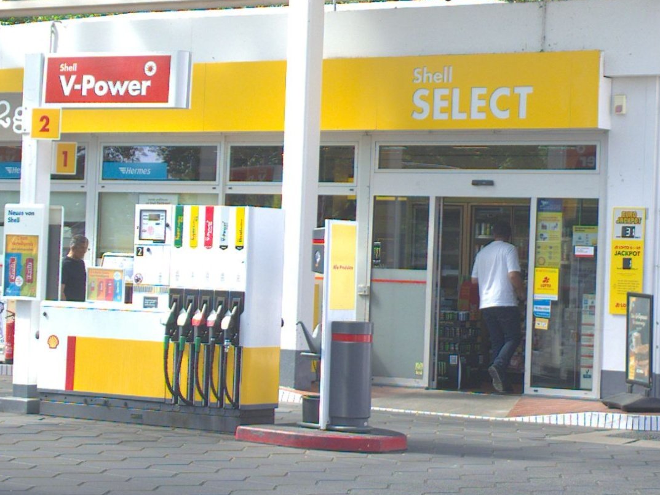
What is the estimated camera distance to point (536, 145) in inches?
889

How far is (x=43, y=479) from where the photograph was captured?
45.5 feet

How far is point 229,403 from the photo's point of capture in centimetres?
1812

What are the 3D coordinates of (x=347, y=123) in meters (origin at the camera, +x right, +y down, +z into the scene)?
(0.19, -1.38, 23.56)

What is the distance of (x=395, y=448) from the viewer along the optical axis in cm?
1720

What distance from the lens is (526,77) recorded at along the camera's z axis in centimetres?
2231

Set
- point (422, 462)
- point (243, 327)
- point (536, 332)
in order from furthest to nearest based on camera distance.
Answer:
point (536, 332), point (243, 327), point (422, 462)

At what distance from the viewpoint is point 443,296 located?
75.9ft

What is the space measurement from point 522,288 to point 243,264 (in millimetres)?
5562

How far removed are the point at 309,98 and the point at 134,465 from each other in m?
8.71

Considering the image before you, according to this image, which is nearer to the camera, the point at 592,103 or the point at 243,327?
the point at 243,327

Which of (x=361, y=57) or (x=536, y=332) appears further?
(x=536, y=332)

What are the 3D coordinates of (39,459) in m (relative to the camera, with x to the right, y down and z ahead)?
(-2.10, 1.52, 15.25)

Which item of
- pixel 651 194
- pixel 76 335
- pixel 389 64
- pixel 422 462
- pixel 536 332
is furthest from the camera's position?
pixel 536 332

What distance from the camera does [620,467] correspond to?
1665 cm

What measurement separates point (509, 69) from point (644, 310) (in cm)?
294

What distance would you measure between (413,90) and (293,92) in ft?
5.31

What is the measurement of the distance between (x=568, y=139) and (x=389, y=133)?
228 centimetres

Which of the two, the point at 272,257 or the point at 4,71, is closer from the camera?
the point at 272,257

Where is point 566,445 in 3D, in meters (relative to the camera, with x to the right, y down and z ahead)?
(2.07, 1.72, 18.44)

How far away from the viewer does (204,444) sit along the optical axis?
55.0 ft

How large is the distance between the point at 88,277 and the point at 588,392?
5620 mm

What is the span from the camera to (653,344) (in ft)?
69.6
